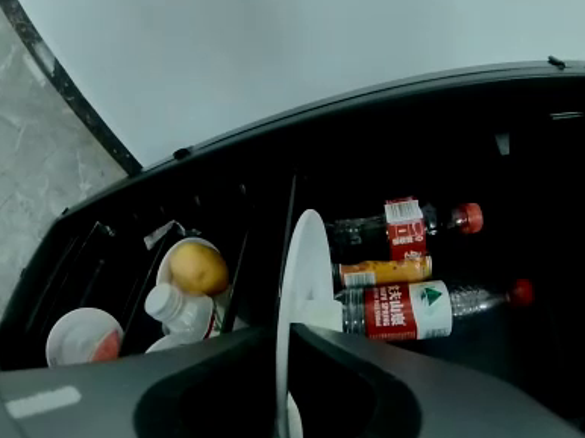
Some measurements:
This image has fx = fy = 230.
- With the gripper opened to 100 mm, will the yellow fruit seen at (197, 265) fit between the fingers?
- Yes.
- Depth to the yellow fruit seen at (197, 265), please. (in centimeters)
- 26.6 cm.
